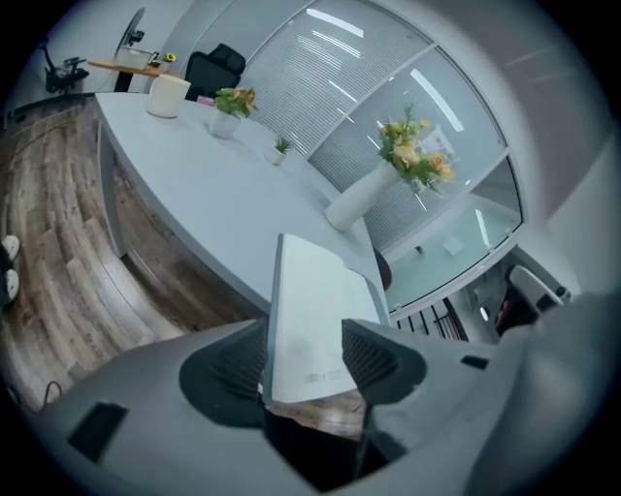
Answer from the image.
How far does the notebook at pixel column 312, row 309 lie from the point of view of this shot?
16.3cm.

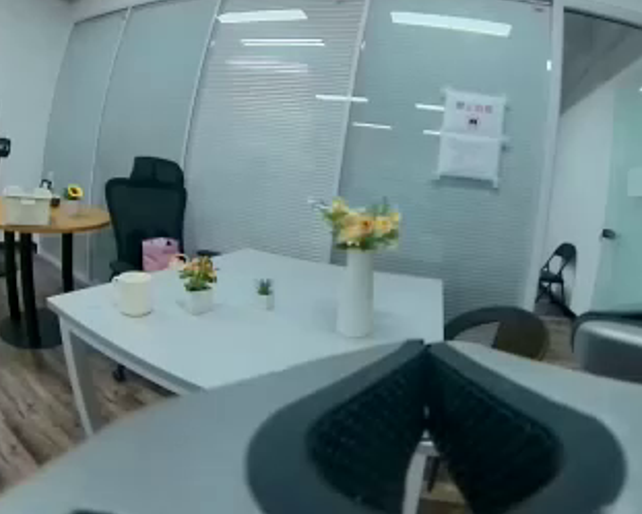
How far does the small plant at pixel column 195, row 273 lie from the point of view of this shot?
86.6cm.

